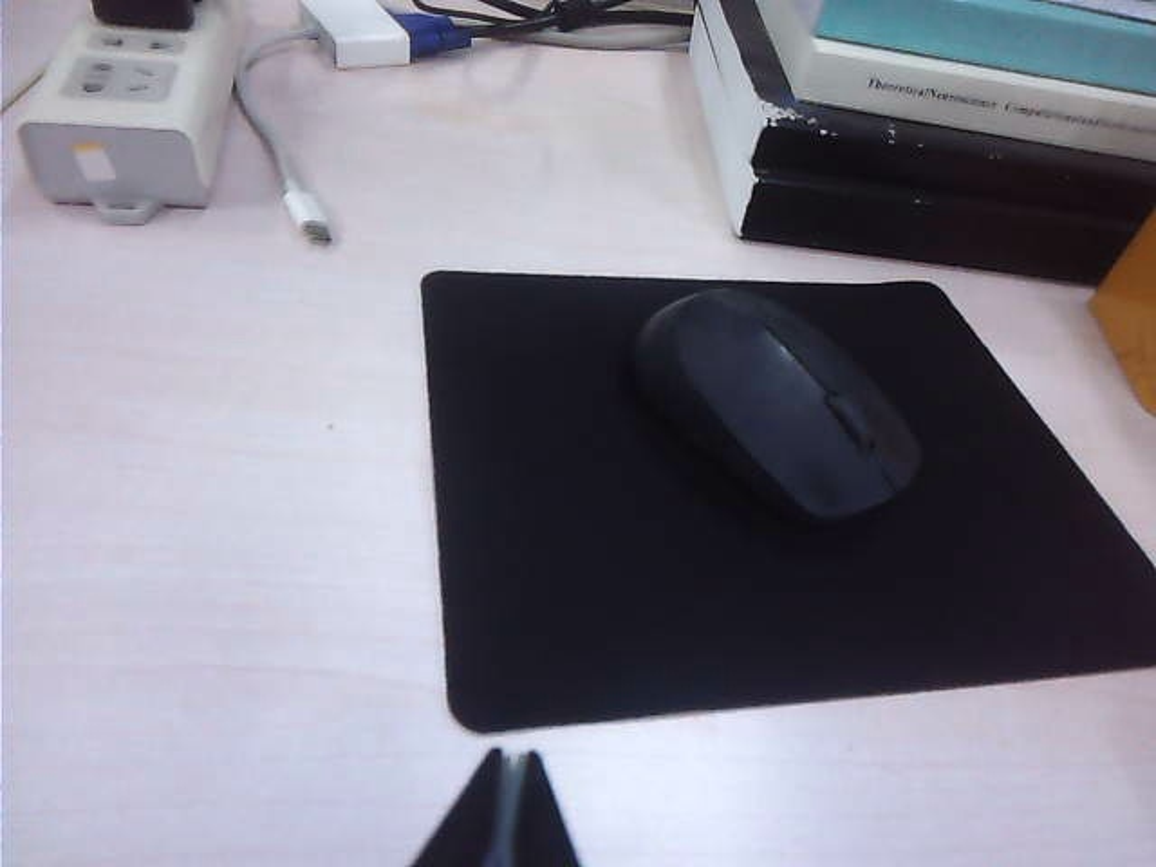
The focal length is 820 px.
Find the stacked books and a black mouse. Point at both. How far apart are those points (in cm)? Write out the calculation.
Stacked books: at (940, 127), depth ~ 35.9 cm
Black mouse: at (777, 401), depth ~ 23.8 cm
Gap across the image ~ 15.8 cm
Depth gap = 35.9 - 23.8 = 12.1 cm
Distance = sqrt(gap across the image**2 + depth gap**2) = sqrt(15.8**2 + 12.1**2) = 19.9 cm
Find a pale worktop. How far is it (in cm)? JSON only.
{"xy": [199, 542], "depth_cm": 21.2}
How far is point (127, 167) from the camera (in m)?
0.290
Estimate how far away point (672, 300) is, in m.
0.318
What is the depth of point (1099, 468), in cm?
29.1
